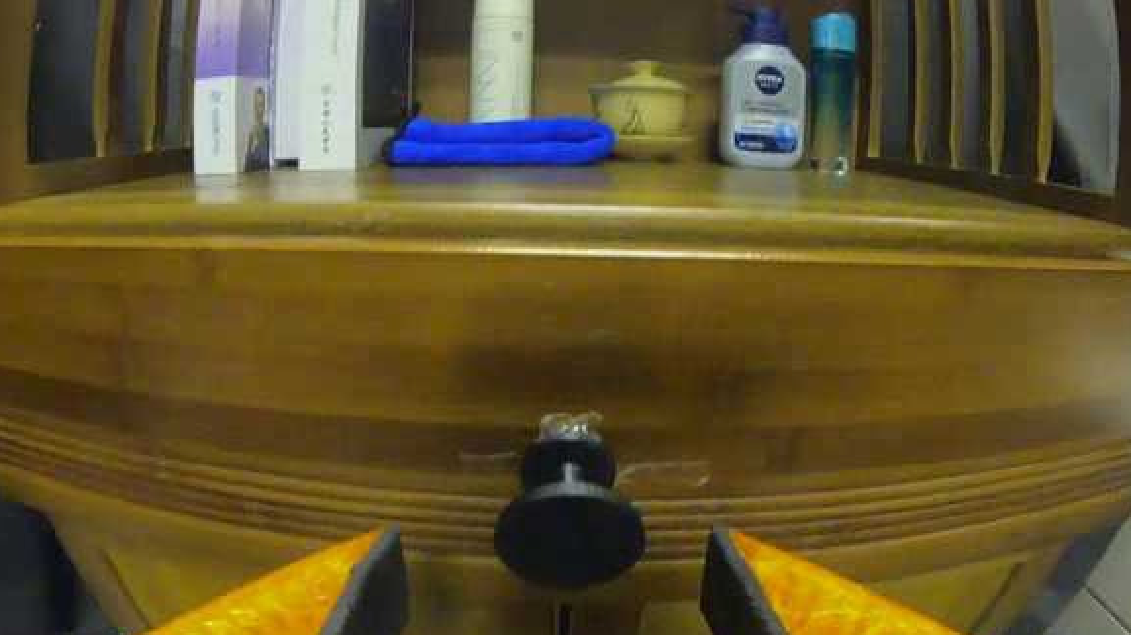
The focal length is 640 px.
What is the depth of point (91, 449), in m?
0.188
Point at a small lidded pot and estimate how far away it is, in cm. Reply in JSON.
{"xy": [641, 110], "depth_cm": 44.0}
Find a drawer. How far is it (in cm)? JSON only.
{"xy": [561, 385], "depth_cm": 17.9}
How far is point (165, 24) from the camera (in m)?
0.316
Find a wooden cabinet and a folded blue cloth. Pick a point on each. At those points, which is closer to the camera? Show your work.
Wooden cabinet: pixel (89, 504), depth ≈ 19.6 cm
Folded blue cloth: pixel (504, 142), depth ≈ 38.1 cm
Compare the depths: 19.6 < 38.1
Answer: wooden cabinet
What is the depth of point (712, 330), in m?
0.175
